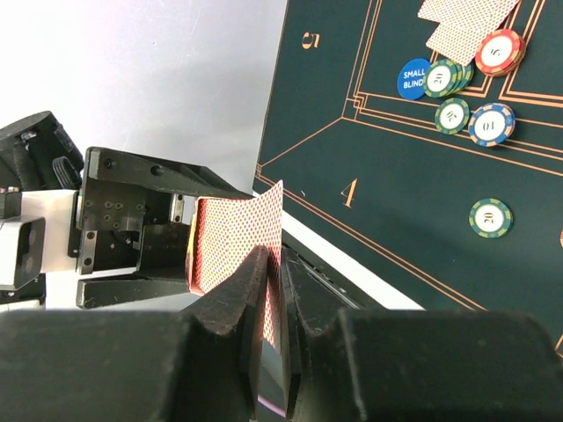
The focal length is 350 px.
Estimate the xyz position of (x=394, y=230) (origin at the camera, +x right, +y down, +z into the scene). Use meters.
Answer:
(0.150, 0.027, 0.450)

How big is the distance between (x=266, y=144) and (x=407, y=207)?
353mm

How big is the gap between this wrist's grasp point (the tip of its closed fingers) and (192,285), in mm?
113

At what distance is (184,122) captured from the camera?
651 mm

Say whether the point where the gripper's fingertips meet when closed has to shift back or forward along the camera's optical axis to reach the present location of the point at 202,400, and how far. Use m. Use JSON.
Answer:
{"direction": "back", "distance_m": 0.102}

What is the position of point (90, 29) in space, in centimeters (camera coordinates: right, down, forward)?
(-29.4, -28.0, 53.1)

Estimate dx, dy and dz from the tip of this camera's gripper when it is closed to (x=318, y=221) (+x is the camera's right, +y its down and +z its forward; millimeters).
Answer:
(68, 0, 423)

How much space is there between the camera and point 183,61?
613mm

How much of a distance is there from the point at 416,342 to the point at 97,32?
25.79 inches

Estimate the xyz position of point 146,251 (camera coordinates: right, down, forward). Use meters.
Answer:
(-0.108, 0.034, 0.281)

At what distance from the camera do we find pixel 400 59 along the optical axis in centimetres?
43.7

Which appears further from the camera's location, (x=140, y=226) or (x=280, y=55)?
(x=280, y=55)

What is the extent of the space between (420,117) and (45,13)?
21.50 inches

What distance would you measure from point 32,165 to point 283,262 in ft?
0.88

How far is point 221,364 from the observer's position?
0.05 m

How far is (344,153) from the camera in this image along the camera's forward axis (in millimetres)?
522

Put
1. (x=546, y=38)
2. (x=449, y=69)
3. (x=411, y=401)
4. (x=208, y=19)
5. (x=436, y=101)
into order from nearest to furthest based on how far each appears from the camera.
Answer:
(x=411, y=401), (x=546, y=38), (x=449, y=69), (x=436, y=101), (x=208, y=19)

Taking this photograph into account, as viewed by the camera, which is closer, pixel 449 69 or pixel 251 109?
pixel 449 69

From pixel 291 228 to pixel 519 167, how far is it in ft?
1.24

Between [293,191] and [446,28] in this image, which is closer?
[446,28]

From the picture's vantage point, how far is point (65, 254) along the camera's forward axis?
25.0cm

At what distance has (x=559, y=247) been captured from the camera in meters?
0.30

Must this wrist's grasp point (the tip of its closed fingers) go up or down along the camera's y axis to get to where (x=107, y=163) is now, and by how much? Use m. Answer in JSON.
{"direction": "up", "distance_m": 0.052}

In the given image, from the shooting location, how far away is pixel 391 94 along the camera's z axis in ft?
1.47

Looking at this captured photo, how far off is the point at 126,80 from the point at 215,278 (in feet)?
1.65

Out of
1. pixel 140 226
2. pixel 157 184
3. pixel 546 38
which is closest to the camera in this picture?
pixel 157 184

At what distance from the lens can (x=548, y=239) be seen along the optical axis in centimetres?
31.2
